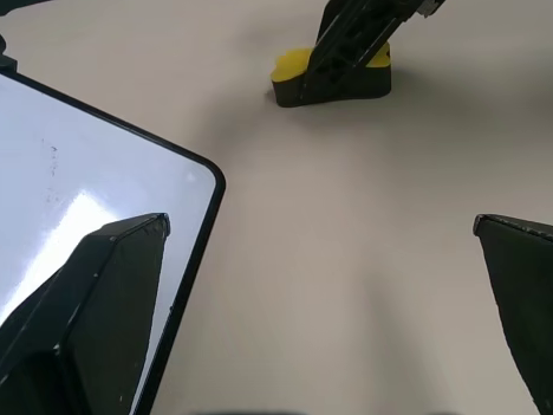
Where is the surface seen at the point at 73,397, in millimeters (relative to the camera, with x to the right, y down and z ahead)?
(-26, 25, 62)

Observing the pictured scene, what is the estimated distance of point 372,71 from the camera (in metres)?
0.274

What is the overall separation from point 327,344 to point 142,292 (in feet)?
0.380

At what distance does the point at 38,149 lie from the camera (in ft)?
0.517

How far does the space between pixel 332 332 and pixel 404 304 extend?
3.1cm

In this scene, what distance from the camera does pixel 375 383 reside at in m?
0.170

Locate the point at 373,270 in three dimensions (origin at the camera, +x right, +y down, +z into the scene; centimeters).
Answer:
(4.3, 2.7, 20.5)

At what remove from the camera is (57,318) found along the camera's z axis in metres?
0.061

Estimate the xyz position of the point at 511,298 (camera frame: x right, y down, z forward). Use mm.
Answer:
(45, 17, 88)

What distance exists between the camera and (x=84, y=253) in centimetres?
7.3

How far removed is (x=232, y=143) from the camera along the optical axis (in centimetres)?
29.8

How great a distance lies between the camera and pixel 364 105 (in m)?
0.295

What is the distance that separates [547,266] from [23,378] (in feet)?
0.255

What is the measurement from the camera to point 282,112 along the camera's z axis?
1.017ft

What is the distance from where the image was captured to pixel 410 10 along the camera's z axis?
0.774ft

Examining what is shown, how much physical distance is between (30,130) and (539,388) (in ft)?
0.530
